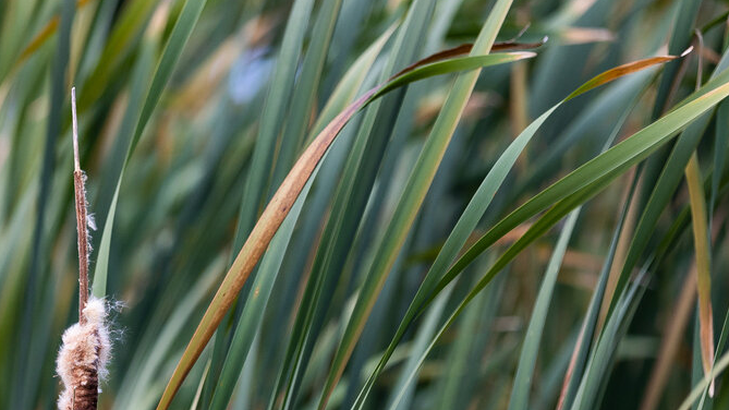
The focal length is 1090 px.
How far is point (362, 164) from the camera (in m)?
0.945
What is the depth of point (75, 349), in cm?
85.7
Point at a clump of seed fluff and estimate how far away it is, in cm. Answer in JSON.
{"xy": [82, 381], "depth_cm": 85.2}
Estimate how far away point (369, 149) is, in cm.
95.0
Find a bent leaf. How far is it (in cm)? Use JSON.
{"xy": [272, 227], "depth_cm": 85.2}
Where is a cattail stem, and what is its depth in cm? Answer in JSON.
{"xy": [80, 214], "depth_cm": 82.0}
